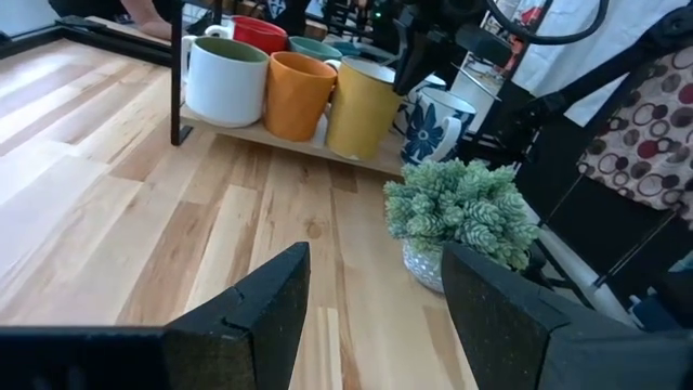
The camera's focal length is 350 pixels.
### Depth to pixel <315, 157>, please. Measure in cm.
57.1

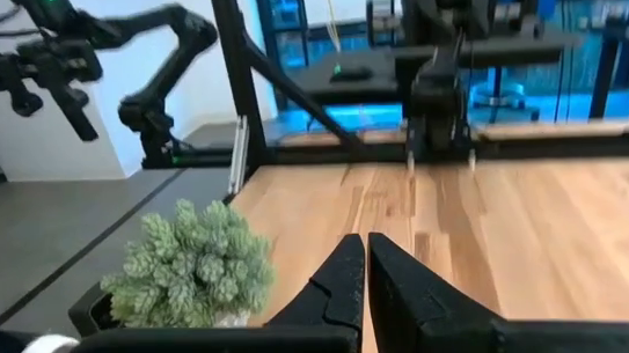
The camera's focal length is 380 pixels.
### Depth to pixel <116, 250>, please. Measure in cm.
215.3

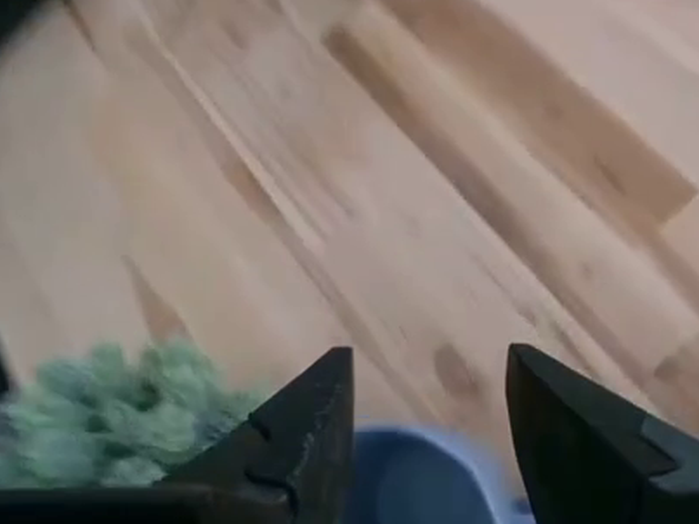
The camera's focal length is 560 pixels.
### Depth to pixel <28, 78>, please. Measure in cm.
47.4

